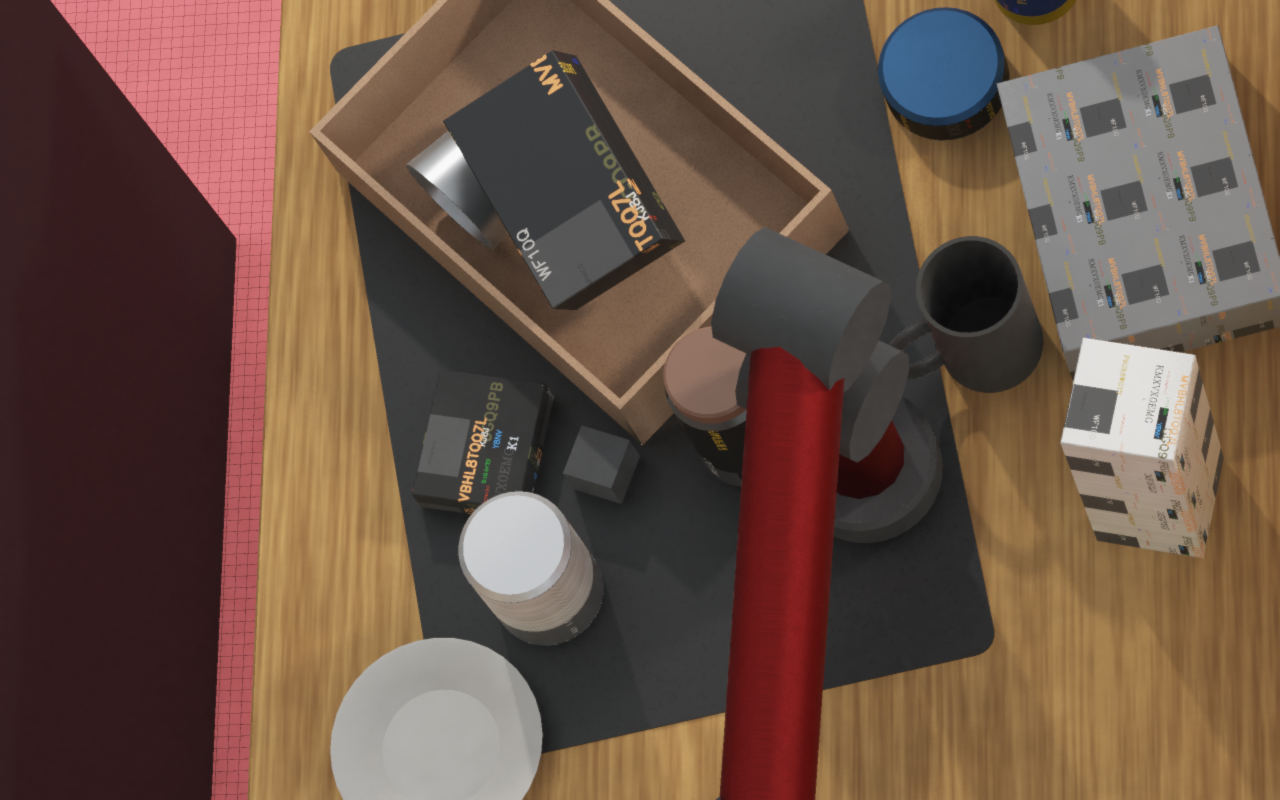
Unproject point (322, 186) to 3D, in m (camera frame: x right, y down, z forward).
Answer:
(-0.218, -0.146, 3.370)

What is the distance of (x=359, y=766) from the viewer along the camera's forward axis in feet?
10.553

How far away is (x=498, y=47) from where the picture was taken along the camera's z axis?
337.3cm

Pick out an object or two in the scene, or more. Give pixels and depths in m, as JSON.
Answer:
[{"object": "can", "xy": [943, 73], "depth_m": 3.268}]

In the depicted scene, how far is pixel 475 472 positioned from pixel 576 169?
21.5 cm

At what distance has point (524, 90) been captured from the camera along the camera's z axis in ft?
10.521

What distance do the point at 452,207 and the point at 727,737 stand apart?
55.2cm

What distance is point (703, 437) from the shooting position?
3.142 meters

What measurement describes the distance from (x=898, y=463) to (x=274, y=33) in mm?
1099

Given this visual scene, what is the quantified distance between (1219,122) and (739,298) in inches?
17.03

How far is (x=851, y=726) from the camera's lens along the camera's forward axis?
124.94 inches

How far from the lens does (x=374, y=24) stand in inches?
133.94

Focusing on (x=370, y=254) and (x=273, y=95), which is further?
(x=273, y=95)

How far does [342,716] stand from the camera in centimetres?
322.4

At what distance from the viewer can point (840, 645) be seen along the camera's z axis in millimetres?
3191

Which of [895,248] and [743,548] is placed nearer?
[743,548]

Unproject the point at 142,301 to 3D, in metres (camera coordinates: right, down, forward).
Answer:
(-0.382, -0.076, 3.776)
